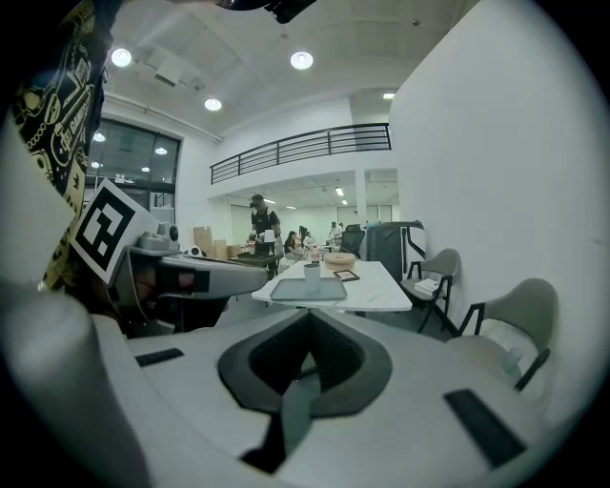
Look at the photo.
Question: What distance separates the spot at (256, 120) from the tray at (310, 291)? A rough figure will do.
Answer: ~6.0 metres

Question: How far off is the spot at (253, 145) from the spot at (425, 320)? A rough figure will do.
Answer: Around 5.8 metres, point to point.

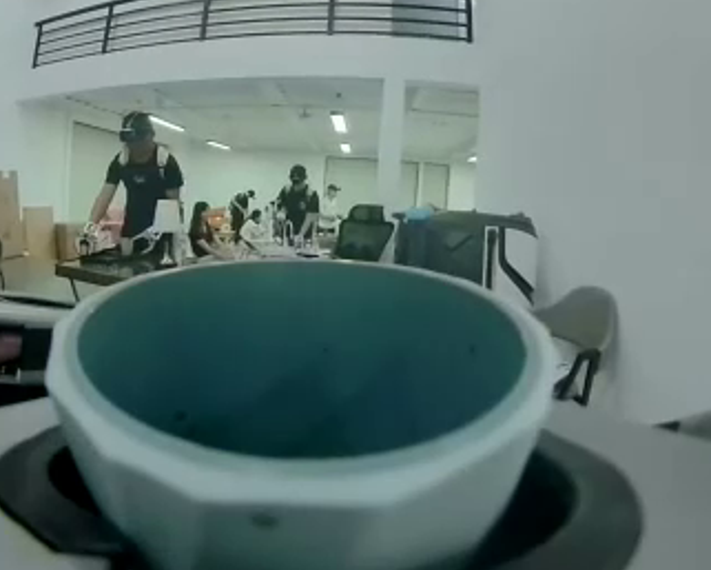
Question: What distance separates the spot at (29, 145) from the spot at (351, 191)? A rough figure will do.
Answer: ~6.3 metres

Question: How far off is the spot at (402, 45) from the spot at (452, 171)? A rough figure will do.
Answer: Around 4.8 metres, point to point.

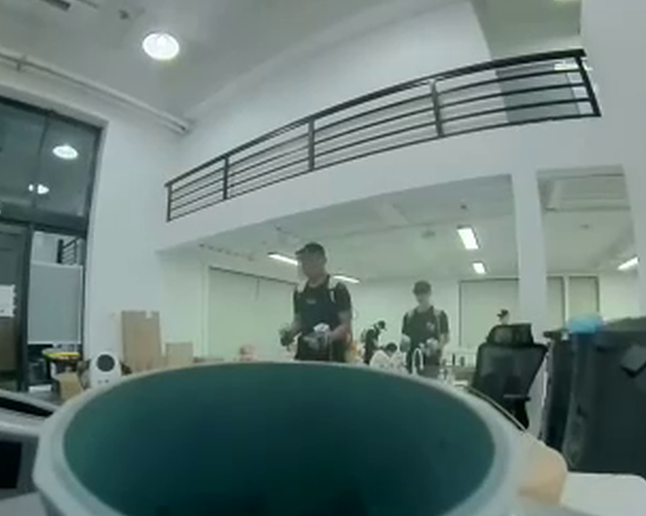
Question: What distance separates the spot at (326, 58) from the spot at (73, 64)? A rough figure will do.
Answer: ~3.9 metres

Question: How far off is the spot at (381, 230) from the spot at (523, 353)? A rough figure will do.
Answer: Around 2.9 metres, point to point.

